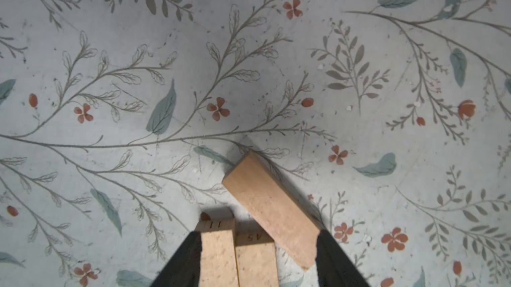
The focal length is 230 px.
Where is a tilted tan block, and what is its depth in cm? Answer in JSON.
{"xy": [269, 209], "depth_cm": 13.7}
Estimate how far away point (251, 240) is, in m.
0.14
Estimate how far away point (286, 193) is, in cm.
13.7
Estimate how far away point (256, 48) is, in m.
0.14
